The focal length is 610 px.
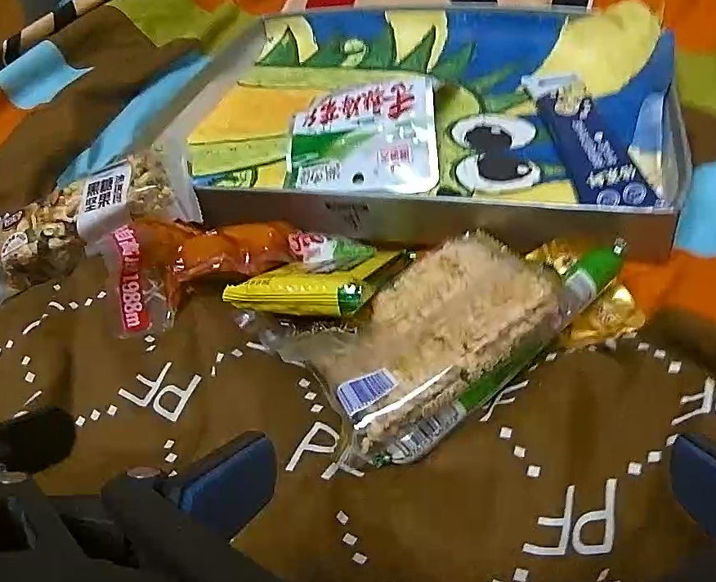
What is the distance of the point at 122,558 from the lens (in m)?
0.08

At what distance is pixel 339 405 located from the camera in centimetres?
22.8

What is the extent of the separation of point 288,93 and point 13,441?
1.232ft

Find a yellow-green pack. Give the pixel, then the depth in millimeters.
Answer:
(311, 287), 242 millimeters

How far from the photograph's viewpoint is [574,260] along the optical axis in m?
0.27

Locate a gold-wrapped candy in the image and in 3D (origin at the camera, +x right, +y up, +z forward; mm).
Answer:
(609, 311), at (114, -10, 263)

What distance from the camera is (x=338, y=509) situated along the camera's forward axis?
209 mm

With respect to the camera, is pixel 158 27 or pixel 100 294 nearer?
pixel 100 294

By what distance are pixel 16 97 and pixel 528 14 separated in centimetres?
42.9

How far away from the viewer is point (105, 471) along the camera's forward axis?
237 millimetres

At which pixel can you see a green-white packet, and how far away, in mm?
(368,134), 366 mm

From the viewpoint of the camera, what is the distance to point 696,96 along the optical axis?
0.35 m

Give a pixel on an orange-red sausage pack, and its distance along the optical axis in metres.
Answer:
[180,258], 0.305 metres

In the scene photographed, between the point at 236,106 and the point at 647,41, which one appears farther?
the point at 236,106

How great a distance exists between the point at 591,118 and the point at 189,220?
0.815 ft

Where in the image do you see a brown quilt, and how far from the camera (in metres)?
[660, 408], 0.198 metres

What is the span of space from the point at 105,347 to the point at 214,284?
0.217 feet

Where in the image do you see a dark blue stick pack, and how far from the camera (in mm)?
(596, 152), 329 mm

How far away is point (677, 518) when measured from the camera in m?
0.16

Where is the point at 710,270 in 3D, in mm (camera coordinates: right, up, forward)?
(166, 10, 255)

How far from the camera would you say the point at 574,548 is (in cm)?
18.0

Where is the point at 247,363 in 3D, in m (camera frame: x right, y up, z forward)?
(-0.051, -0.033, 0.275)

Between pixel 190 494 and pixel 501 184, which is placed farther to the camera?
pixel 501 184
